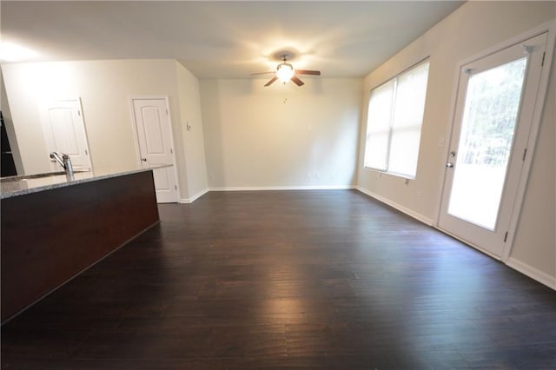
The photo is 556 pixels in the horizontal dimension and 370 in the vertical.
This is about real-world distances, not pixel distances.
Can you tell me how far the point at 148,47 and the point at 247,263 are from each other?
383 cm

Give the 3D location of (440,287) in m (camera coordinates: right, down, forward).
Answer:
(1.39, 0.88, 1.66)

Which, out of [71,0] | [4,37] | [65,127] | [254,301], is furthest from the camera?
[65,127]

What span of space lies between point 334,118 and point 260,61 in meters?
2.35

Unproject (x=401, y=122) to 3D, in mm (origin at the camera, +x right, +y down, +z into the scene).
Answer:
(2325, -1183, 3645)

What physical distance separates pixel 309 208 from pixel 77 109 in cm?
506

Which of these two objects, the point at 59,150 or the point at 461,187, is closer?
the point at 461,187

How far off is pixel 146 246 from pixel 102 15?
295 cm

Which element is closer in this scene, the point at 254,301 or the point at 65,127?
the point at 254,301

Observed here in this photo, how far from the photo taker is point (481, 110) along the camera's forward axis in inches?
86.5

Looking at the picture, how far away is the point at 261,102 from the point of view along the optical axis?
5.02 m

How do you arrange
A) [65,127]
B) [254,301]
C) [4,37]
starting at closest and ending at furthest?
[254,301] → [4,37] → [65,127]

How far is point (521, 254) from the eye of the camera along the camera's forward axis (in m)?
1.84

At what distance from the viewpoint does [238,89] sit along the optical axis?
16.2 feet

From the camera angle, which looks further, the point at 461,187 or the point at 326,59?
the point at 326,59

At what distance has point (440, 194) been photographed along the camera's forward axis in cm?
272

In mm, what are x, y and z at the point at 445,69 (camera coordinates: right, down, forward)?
(2274, -1577, 2639)

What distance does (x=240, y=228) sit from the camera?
2.90 m

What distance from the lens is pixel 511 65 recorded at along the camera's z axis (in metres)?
1.91

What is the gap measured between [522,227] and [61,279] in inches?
168

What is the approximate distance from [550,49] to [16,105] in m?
7.91

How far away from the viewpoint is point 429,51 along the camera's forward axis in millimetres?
2883

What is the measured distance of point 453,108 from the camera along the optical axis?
2.50 m
